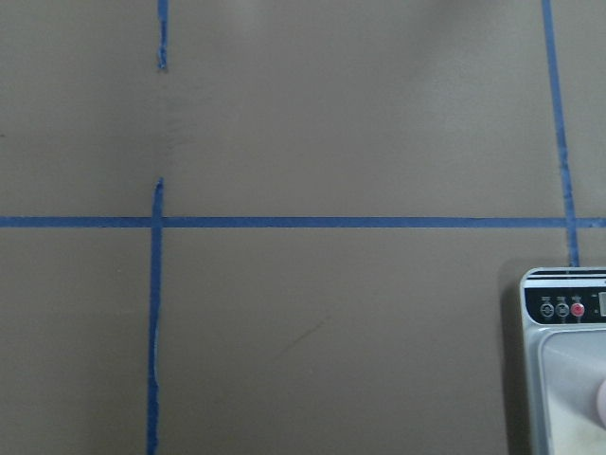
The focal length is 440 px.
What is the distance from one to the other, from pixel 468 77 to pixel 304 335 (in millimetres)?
303

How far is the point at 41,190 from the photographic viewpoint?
0.403 m

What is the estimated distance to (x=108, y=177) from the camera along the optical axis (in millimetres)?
409

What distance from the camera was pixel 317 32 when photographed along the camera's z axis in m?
0.441

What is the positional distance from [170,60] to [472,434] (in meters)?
0.452

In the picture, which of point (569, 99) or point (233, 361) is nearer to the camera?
point (233, 361)

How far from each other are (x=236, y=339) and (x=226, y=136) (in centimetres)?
19.0

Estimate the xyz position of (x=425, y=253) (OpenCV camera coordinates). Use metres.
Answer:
(0.116, 0.022, 0.420)

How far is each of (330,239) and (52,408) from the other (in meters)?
0.287

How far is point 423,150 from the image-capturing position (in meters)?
0.433

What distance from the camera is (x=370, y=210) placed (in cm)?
42.2

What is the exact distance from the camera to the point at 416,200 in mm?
427

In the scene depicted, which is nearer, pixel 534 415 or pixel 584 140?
pixel 534 415

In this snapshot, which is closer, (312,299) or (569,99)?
(312,299)

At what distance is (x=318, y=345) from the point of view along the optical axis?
403mm

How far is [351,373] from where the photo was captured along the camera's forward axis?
402 millimetres

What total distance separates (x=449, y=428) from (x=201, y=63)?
0.416m

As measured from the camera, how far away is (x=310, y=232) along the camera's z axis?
1.364 ft

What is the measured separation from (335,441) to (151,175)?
295 mm

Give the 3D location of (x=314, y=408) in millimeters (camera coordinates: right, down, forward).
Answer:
(10, 160, 396)

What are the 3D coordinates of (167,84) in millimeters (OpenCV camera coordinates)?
(-131, -140, 424)
